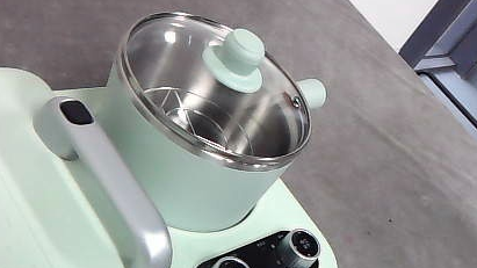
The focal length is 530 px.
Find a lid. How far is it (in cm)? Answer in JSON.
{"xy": [204, 80], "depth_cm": 40.3}
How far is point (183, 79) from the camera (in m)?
0.408
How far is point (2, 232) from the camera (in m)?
0.304
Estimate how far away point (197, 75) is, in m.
0.406
